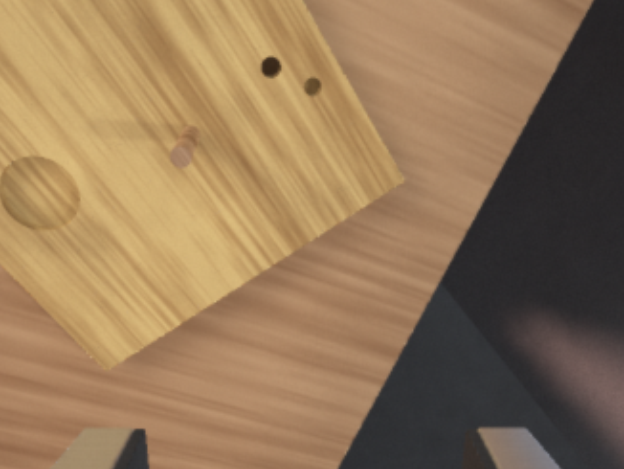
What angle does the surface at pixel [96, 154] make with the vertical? 90 deg.
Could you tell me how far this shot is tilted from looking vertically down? 21 deg.
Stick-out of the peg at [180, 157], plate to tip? 0.04 m.
